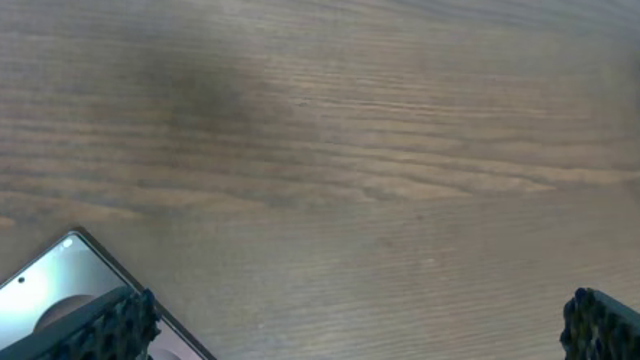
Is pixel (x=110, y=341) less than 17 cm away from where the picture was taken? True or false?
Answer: true
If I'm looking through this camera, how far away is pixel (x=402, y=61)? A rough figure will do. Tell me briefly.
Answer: Around 45 cm.
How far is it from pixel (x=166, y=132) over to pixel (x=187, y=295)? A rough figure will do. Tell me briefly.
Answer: My estimate is 12 cm.
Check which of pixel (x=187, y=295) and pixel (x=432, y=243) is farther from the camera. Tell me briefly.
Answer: The more distant is pixel (x=432, y=243).
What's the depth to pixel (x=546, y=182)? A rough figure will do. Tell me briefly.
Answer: 45 cm or so.
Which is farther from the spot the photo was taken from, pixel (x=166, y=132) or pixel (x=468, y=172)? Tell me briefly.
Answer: Pixel (x=468, y=172) is farther.
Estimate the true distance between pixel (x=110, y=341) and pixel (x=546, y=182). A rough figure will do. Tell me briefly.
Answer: Around 44 cm.
